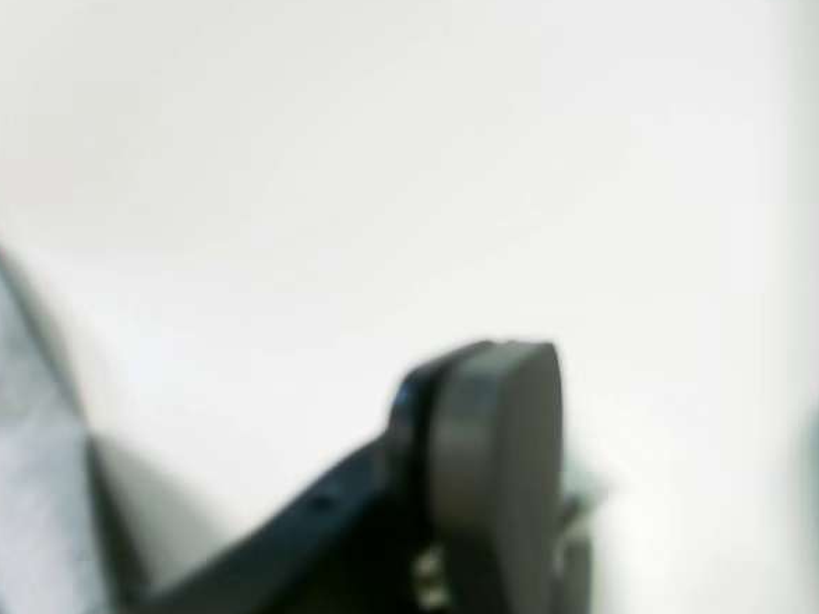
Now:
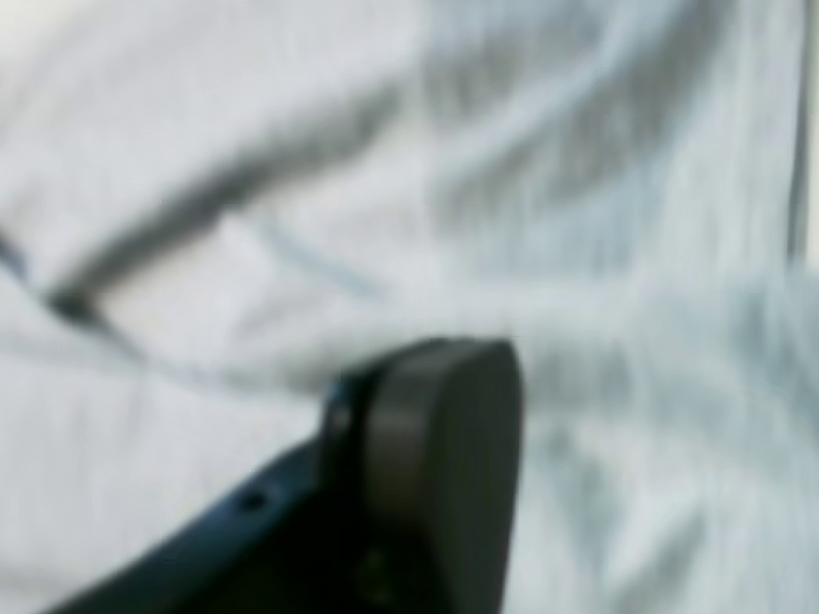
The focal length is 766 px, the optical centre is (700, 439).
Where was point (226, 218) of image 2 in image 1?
hidden
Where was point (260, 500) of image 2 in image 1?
on the gripper
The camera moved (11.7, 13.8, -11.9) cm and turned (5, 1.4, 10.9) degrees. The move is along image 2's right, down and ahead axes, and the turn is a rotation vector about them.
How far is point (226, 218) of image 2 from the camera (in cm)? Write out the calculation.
Same point in image 1: hidden, so can't triangulate
Depth by eye: about 29.6 cm
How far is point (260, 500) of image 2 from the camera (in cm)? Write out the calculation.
Same point in image 1: it moves with the camera, so can't triangulate
Depth by eye: about 7.8 cm
